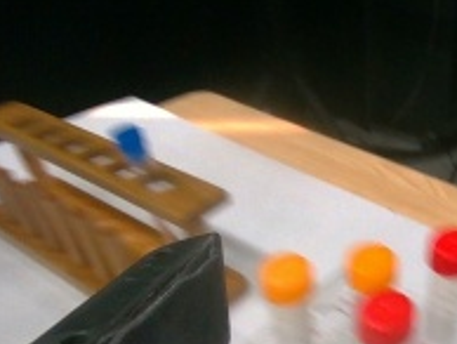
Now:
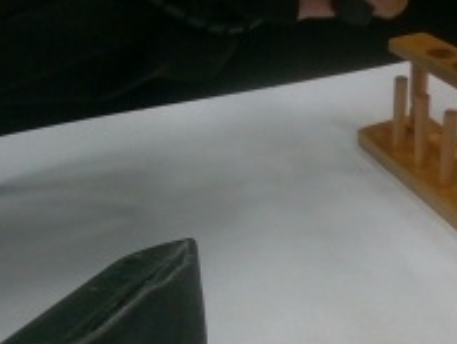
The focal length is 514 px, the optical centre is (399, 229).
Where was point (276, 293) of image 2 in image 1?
out of view
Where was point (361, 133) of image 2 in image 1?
out of view
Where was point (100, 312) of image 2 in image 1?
on the gripper
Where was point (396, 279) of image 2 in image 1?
out of view
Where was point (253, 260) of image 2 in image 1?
out of view
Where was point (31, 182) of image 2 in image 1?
out of view
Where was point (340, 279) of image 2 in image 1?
out of view
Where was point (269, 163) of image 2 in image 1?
out of view
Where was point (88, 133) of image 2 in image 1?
out of view
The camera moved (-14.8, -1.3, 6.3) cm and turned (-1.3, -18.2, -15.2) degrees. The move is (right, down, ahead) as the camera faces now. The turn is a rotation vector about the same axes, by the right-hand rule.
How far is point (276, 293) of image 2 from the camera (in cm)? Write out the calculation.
Same point in image 1: out of view, so can't triangulate
Depth ≈ 30.3 cm
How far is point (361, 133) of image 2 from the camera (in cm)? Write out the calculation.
Same point in image 1: out of view, so can't triangulate
Depth ≈ 43.0 cm
